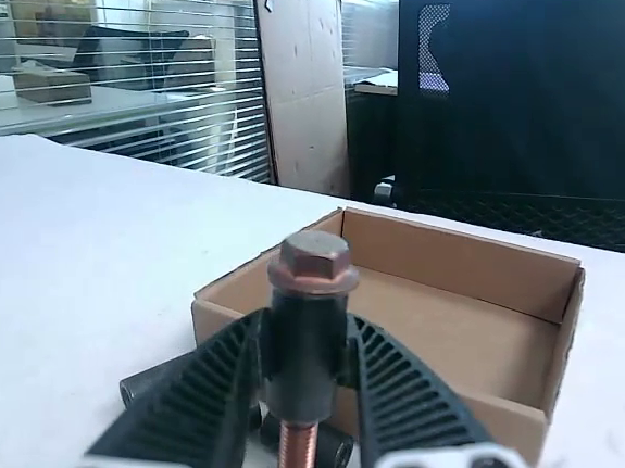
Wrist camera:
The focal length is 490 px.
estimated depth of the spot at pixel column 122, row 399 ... 0.231 m
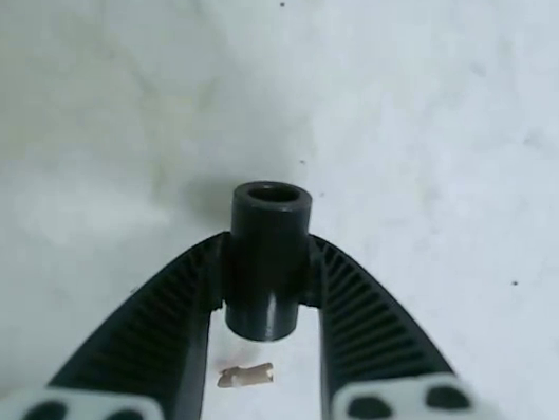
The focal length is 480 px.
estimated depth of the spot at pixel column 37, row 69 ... 0.123 m
